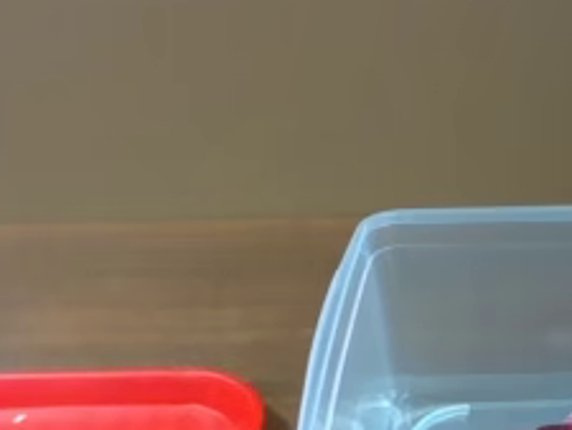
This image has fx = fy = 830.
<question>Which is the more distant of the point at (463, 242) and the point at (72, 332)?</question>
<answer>the point at (72, 332)</answer>
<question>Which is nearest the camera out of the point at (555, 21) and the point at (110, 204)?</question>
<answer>the point at (555, 21)</answer>
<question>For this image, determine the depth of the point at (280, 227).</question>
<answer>approximately 62.6 cm</answer>
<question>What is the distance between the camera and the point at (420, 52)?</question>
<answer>approximately 57.3 cm</answer>
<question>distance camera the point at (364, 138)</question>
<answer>approximately 60.9 cm</answer>
